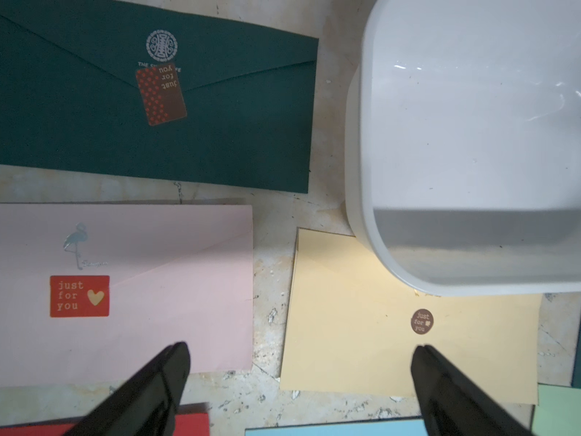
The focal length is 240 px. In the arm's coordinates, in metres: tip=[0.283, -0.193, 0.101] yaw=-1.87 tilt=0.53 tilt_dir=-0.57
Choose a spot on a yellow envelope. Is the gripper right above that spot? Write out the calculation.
Yellow envelope: pixel (352, 339)
Going straight down, the gripper lands at: (287, 295)
Gap right in the picture ≈ 0.052 m
Gap up in the picture ≈ -0.035 m
Picture right, in the arm's axes = (cos(yaw), sin(yaw)) = (cos(-1.87), sin(-1.87)) = (-0.295, -0.956)
Picture up, in the arm's axes = (-sin(yaw), cos(yaw)) = (0.956, -0.295)
Move = gap right × picture right + gap up × picture up = 0.052 × (-0.295, -0.956) + (-0.035) × (0.956, -0.295) = (-0.049, -0.039) m
New position = tip + move = (0.283, -0.193) + (-0.049, -0.039) = (0.234, -0.232) m
Length of the move = √((-0.049)² + (-0.039)²) = 0.063 m
Lined up (within 0.02 m)? 0.063 ≥ 0.02, so no
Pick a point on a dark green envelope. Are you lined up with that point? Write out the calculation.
Dark green envelope: pixel (59, 115)
Going straight down, the gripper lands at: (287, 295)
Gap right in the picture ≈ -0.152 m
Gap up in the picture ≈ 0.119 m
Picture right, in the arm's axes = (cos(yaw), sin(yaw)) = (cos(-1.87), sin(-1.87)) = (-0.295, -0.956)
Picture up, in the arm's axes = (-sin(yaw), cos(yaw)) = (0.956, -0.295)
Move = gap right × picture right + gap up × picture up = -0.152 × (-0.295, -0.956) + 0.119 × (0.956, -0.295) = (0.159, 0.110) m
New position = tip + move = (0.283, -0.193) + (0.159, 0.110) = (0.442, -0.083) m
Length of the move = √(0.159² + 0.110²) = 0.193 m
Lined up (within 0.02 m)? 0.193 ≥ 0.02, so no
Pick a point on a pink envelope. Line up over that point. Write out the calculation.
Pink envelope: pixel (173, 253)
Going straight down, the gripper lands at: (287, 295)
Gap right in the picture ≈ -0.080 m
Gap up in the picture ≈ 0.031 m
Picture right, in the arm's axes = (cos(yaw), sin(yaw)) = (cos(-1.87), sin(-1.87)) = (-0.295, -0.956)
Picture up, in the arm's axes = (-sin(yaw), cos(yaw)) = (0.956, -0.295)
Move = gap right × picture right + gap up × picture up = -0.080 × (-0.295, -0.956) + 0.031 × (0.956, -0.295) = (0.053, 0.067) m
New position = tip + move = (0.283, -0.193) + (0.053, 0.067) = (0.336, -0.126) m
Length of the move = √(0.053² + 0.067²) = 0.085 m
Lined up before moving (within 0.02 m)? 0.085 ≥ 0.02, so no
